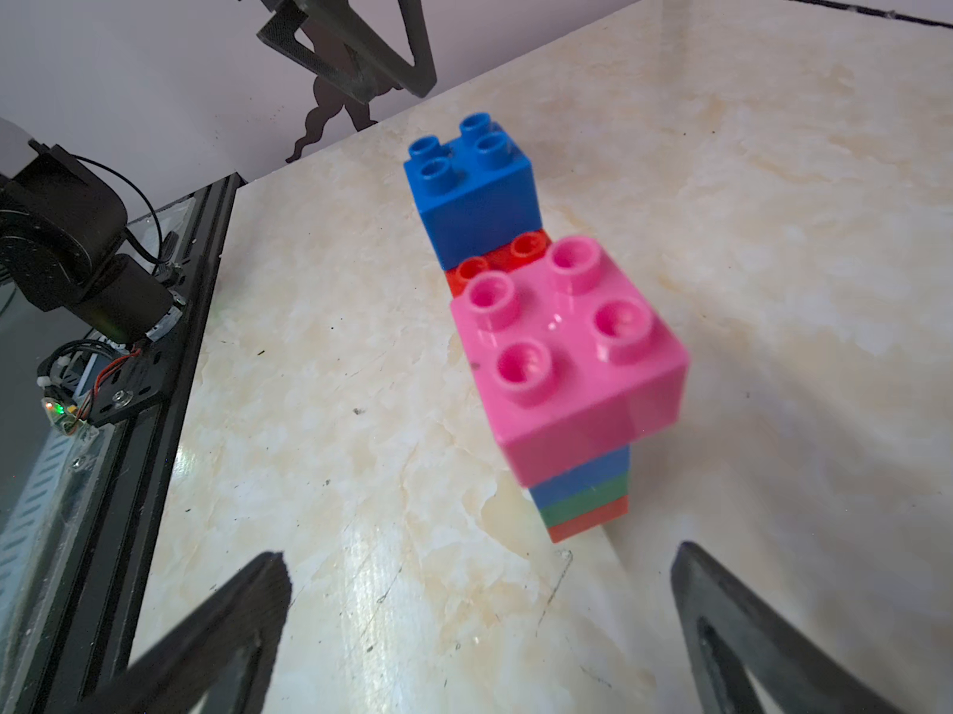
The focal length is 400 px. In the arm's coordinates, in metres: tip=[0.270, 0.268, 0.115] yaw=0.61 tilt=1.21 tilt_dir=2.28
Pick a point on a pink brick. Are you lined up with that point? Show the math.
Pink brick: at (570, 359)
Where the gripper would land if lowered vertically: (537, 644)
Offset right in the image ≈ 0.026 m
Offset up in the image ≈ 0.015 m
Image right, in the arm's axes = (cos(yaw), sin(yaw)) = (cos(0.61), sin(0.61)) = (0.820, 0.573)
Image up, in the arm's axes = (-sin(yaw), cos(yaw)) = (-0.573, 0.820)
Move = offset right × image right + offset up × image up = 0.026 × (0.820, 0.573) + 0.015 × (-0.573, 0.820) = (0.013, 0.027) m
Target = tip + move = (0.270, 0.268) + (0.013, 0.027) = (0.283, 0.295) m
Distance to move = √(0.013² + 0.027²) = 0.030 m
Lined up (within 0.02 m)? 0.030 ≥ 0.02, so no
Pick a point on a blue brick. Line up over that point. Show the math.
Blue brick: at (472, 184)
Where the gripper would land if lowered vertically: (537, 644)
Offset right in the image ≈ 0.010 m (measured in the arm's xy plane; from this camera angle, the point appears left of the landing spot)
Offset up in the image ≈ 0.071 m
Image right, in the arm's axes = (cos(yaw), sin(yaw)) = (cos(0.61), sin(0.61)) = (0.820, 0.573)
Image up, in the arm's axes = (-sin(yaw), cos(yaw)) = (-0.573, 0.820)
Move = offset right × image right + offset up × image up = 0.010 × (0.820, 0.573) + 0.071 × (-0.573, 0.820) = (-0.032, 0.064) m
Target = tip + move = (0.270, 0.268) + (-0.032, 0.064) = (0.238, 0.332) m
Distance to move = √((-0.032)² + 0.064²) = 0.072 m
Lined up already (within 0.02 m)? 0.072 ≥ 0.02, so no
